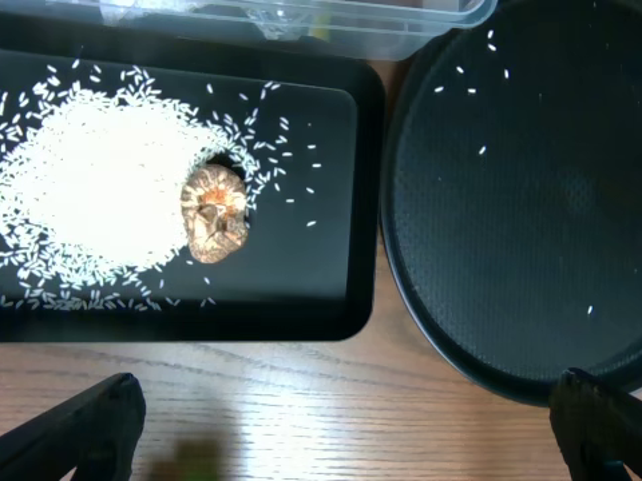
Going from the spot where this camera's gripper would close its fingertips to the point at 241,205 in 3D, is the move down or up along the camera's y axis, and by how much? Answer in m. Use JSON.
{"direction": "up", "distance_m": 0.058}

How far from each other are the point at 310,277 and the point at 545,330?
20.9cm

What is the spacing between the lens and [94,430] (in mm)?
80

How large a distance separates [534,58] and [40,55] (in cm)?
35.2

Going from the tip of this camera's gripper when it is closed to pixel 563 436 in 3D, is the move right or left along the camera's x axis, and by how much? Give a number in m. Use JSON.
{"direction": "right", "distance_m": 0.046}

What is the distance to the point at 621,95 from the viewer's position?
0.350m

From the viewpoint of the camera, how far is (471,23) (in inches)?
8.81

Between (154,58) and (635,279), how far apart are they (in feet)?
1.402

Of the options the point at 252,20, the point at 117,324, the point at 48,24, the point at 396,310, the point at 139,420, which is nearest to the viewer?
the point at 139,420

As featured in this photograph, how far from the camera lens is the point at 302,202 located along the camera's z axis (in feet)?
1.047

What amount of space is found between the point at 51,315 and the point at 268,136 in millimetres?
188

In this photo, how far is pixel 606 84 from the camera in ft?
1.138

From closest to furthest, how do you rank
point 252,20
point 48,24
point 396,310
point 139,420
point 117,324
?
point 139,420 < point 252,20 < point 48,24 < point 117,324 < point 396,310

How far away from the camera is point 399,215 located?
1.083ft

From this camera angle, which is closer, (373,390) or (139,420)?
(139,420)

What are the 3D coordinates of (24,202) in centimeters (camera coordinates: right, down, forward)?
(-19.1, -2.5, 29.2)

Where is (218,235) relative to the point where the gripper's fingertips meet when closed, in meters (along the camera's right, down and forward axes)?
(-0.071, -0.037, 0.193)

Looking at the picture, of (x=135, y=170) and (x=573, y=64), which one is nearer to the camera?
(x=135, y=170)

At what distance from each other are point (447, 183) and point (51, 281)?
289 millimetres

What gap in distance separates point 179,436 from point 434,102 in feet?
1.024

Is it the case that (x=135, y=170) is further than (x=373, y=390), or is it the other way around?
(x=373, y=390)

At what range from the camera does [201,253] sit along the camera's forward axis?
28.9 centimetres

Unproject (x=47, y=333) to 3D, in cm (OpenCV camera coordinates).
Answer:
(-17.5, 6.0, 28.8)

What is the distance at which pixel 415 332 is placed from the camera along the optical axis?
1.129ft

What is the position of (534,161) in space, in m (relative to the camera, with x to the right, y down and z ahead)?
(0.174, -0.065, 0.343)

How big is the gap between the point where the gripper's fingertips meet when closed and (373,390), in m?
0.265

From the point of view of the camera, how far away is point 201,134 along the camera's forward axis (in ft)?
0.995
